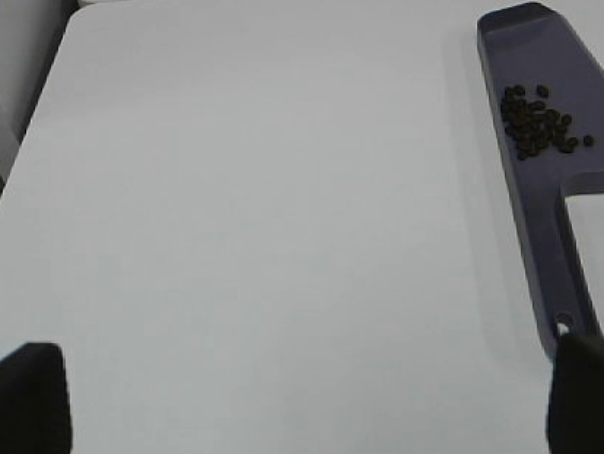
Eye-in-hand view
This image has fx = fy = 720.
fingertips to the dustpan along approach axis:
376 mm
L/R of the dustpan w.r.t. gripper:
right
